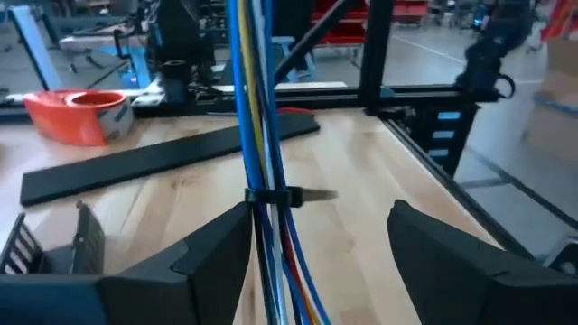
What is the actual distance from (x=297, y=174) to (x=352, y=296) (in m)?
0.177

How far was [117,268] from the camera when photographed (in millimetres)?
250

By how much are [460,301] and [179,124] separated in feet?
1.667

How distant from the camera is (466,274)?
0.063 m

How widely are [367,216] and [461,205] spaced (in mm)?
110

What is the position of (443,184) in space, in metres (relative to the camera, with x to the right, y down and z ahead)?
(0.186, 0.024, 0.353)

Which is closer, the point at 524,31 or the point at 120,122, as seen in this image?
the point at 120,122

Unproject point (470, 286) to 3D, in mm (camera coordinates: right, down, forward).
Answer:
(39, 26, 62)

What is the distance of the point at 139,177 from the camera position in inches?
14.44

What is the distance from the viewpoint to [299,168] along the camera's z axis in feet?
1.270

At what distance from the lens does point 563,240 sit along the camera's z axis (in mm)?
216

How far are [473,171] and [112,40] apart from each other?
2230mm

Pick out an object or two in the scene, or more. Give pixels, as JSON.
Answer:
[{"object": "cables", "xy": [257, 108]}, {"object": "black zip tie", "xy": [273, 198]}]

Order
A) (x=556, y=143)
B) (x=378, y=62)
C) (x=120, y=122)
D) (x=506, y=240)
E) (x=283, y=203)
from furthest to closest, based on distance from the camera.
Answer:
1. (x=556, y=143)
2. (x=378, y=62)
3. (x=120, y=122)
4. (x=506, y=240)
5. (x=283, y=203)

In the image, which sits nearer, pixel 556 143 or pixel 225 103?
pixel 225 103

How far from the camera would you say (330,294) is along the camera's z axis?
0.230 m

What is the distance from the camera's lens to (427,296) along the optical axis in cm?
7.8

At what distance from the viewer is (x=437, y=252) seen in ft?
0.241
